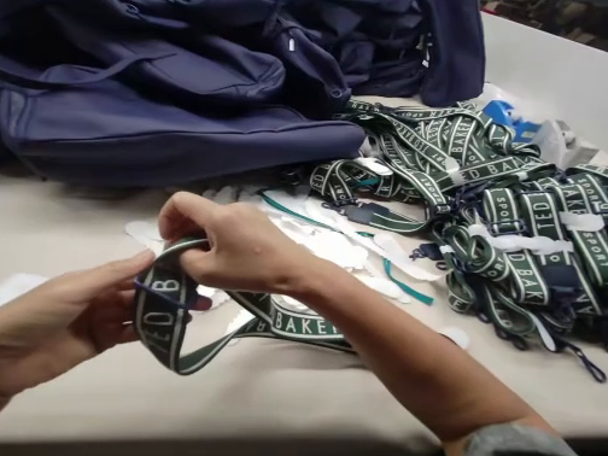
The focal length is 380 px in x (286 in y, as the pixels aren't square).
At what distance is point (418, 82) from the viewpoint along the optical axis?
1.099 metres

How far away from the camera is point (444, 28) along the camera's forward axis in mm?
952

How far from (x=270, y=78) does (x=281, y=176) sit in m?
0.248

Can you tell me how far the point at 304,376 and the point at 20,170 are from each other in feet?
2.015

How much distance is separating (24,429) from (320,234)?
1.387 ft

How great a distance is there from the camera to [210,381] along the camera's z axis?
422 mm

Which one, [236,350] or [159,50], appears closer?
[236,350]

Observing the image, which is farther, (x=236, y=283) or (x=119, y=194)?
(x=119, y=194)

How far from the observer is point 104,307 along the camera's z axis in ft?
0.937

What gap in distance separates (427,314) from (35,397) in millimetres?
455

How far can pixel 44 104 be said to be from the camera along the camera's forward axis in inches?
18.19

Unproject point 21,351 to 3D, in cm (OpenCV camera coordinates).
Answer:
(-16.2, 9.2, 23.2)

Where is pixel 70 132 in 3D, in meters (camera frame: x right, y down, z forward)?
(-0.282, -0.153, 0.437)

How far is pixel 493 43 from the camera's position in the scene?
119.7 centimetres

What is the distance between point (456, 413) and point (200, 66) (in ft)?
2.234

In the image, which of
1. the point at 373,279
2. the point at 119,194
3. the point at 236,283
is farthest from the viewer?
the point at 119,194

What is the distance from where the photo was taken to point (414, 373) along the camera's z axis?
298 mm

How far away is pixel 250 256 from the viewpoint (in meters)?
0.265

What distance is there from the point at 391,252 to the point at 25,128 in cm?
53.4

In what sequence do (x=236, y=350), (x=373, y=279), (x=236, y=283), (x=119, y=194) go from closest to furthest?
(x=236, y=283)
(x=236, y=350)
(x=373, y=279)
(x=119, y=194)

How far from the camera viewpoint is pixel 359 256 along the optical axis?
581 millimetres

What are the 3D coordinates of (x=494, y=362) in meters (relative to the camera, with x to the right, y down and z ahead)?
(0.233, 0.212, 0.498)
